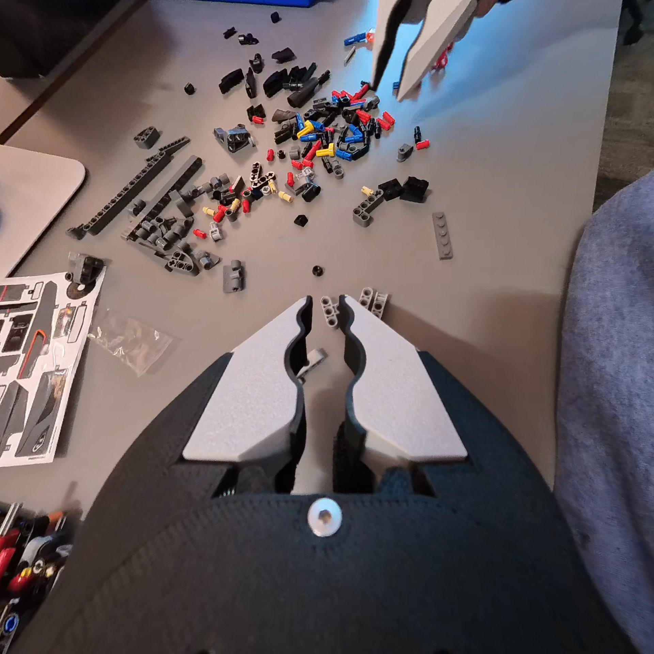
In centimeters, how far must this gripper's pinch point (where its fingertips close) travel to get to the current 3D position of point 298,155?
16.9

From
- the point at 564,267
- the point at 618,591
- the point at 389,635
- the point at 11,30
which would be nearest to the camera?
the point at 389,635

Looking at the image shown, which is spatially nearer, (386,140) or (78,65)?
(386,140)

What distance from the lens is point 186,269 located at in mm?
213

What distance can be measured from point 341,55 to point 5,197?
0.375 m

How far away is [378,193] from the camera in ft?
0.720

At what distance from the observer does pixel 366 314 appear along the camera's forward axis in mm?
115

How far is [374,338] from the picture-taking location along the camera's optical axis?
0.330 feet

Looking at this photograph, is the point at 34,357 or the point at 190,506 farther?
the point at 34,357

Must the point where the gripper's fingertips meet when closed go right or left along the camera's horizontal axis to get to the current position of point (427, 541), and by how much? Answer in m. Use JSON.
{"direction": "right", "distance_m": 0.017}

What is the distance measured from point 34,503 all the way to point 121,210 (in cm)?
23.4

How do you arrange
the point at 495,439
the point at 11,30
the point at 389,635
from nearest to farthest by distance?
the point at 389,635 < the point at 495,439 < the point at 11,30

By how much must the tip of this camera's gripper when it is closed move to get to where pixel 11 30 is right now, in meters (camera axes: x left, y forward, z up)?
(0.364, 0.165, 0.327)

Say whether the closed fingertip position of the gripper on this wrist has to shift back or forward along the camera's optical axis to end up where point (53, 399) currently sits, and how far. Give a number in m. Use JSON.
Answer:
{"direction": "forward", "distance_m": 0.040}

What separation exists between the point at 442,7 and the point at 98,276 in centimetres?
31.5

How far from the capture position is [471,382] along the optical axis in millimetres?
167

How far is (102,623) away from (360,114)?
322 millimetres

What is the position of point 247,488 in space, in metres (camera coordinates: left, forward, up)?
(0.016, 0.056, -0.033)

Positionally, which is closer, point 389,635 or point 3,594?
point 389,635

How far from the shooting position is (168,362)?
19.5 centimetres

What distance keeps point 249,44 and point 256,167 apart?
206 millimetres

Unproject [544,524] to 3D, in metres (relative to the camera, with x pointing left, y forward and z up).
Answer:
(-0.041, 0.052, -0.037)

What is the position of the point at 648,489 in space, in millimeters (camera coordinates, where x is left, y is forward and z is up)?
(-127, 108, -64)

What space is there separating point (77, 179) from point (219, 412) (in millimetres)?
339

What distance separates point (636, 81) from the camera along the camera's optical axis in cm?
122.8

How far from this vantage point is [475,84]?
256 mm

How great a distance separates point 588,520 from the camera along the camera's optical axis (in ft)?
0.421
